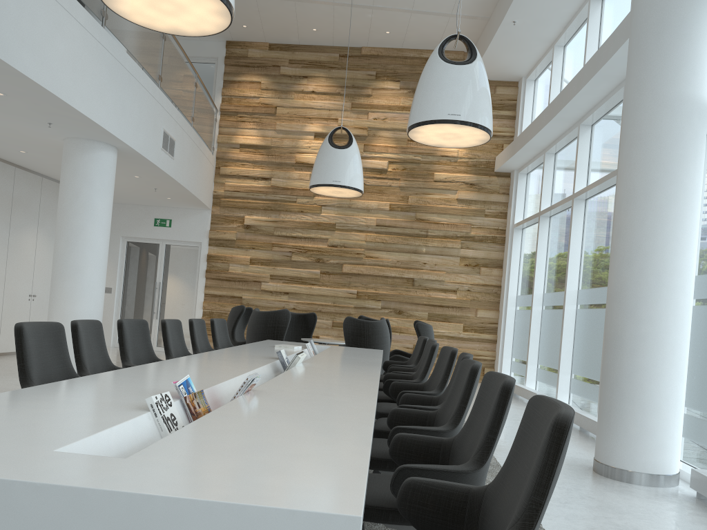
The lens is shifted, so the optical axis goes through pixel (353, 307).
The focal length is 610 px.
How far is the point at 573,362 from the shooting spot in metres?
8.84

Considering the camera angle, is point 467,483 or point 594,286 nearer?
point 467,483

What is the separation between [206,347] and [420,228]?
6.79 m

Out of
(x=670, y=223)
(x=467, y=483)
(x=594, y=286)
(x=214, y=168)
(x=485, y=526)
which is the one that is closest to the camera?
(x=485, y=526)

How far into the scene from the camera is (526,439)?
190 centimetres

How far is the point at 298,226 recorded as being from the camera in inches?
502

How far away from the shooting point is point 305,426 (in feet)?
7.58

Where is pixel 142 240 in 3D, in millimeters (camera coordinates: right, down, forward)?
(-4546, -1442, 13196)

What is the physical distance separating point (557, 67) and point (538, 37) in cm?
61

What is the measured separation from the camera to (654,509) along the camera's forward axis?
4.25m

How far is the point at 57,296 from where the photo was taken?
25.5 feet

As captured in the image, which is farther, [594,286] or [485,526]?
[594,286]

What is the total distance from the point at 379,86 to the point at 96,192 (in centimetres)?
689

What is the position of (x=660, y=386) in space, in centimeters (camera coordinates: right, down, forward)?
(246, 64, 491)

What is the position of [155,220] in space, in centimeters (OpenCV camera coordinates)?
(-424, -186, 1308)

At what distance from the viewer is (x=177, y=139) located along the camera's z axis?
994 cm

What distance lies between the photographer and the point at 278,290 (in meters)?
12.8

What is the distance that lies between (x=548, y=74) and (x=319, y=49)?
15.4 ft

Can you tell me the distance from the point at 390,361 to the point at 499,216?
19.4 feet

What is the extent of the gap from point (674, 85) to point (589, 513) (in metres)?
3.44

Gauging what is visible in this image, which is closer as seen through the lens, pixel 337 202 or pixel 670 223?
pixel 670 223

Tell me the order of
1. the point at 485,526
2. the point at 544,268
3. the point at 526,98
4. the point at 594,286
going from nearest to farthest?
1. the point at 485,526
2. the point at 594,286
3. the point at 544,268
4. the point at 526,98

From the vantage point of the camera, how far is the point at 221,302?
12916 millimetres
